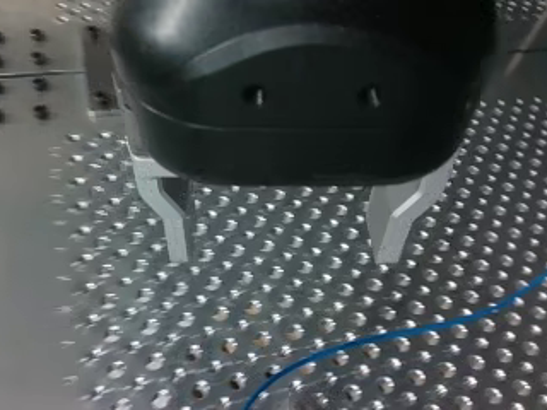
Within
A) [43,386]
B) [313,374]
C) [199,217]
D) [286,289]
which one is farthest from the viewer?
[199,217]

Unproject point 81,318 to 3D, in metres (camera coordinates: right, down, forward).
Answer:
(-0.105, 0.062, 0.278)

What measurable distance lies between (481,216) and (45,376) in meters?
0.305

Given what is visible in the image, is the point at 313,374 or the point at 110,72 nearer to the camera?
the point at 313,374

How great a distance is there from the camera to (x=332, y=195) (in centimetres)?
36.9

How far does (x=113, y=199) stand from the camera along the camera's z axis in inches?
13.05

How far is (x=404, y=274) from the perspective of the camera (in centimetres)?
33.8

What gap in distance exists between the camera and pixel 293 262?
327 millimetres

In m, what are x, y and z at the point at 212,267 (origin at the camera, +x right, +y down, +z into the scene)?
(-0.037, 0.038, 0.314)

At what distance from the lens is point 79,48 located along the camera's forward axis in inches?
16.34

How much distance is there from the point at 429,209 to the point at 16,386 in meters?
0.286

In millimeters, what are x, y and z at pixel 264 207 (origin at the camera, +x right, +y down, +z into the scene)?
(-6, 2, 351)

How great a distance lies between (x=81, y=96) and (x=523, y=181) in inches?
13.50

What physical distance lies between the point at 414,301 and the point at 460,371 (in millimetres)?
47

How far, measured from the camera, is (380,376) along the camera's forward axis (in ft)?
0.957

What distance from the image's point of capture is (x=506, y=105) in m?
0.472

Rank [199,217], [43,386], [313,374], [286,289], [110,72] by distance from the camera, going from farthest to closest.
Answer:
[110,72] > [199,217] > [286,289] > [313,374] > [43,386]

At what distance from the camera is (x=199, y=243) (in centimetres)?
32.3

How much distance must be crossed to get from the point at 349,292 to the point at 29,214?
203mm

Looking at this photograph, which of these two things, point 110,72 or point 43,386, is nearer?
point 43,386

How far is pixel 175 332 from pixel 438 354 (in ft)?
0.503

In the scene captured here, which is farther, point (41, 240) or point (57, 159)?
point (57, 159)

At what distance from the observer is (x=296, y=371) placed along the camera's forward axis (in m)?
0.283
